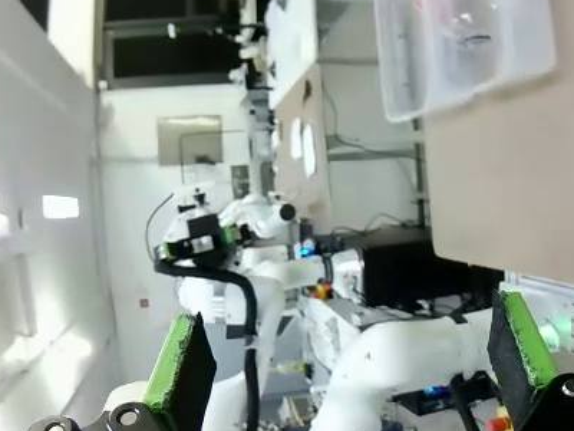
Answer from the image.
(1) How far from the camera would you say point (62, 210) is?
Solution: about 154.0 inches
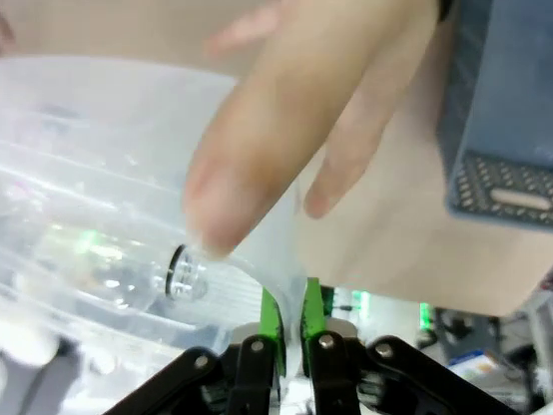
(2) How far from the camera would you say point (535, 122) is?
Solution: about 14.0 inches
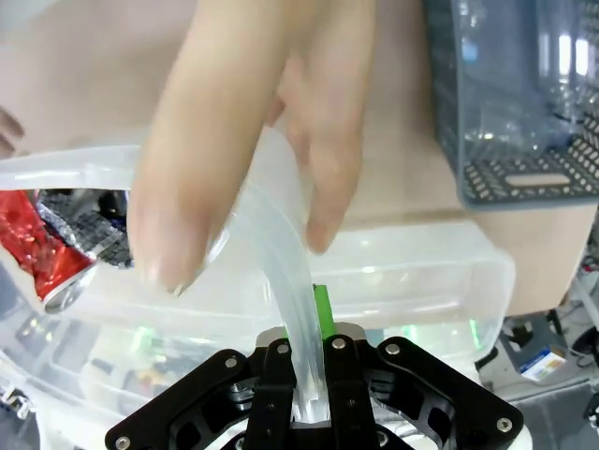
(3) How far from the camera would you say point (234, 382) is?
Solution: about 3.8 inches
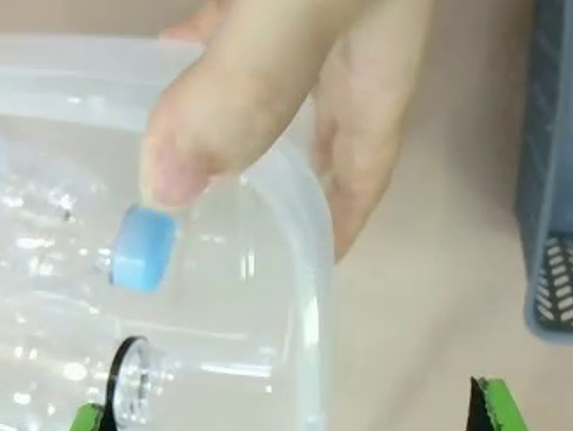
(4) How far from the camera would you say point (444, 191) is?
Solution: about 17.9 inches
